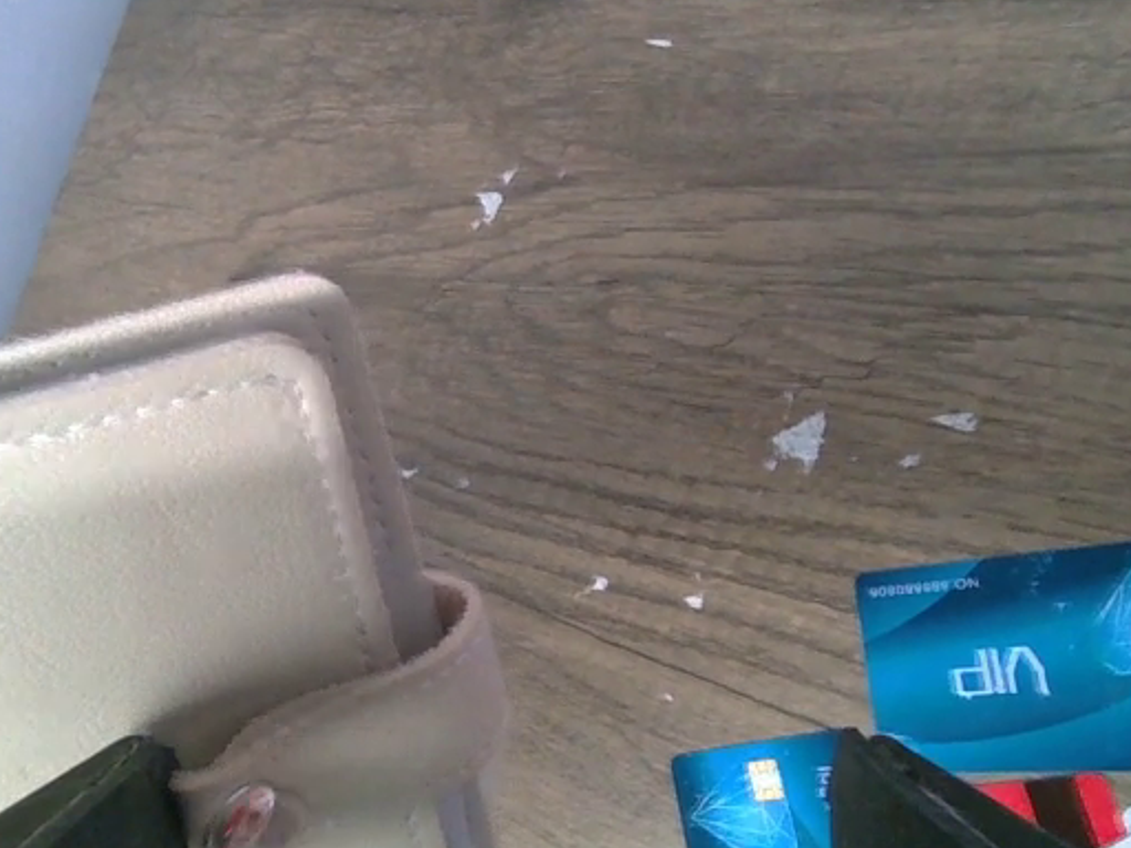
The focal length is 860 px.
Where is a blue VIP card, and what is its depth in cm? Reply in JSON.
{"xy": [1039, 661], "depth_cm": 21.5}
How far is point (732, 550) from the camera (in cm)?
26.4
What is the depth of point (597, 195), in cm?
32.1
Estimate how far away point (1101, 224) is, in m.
0.230
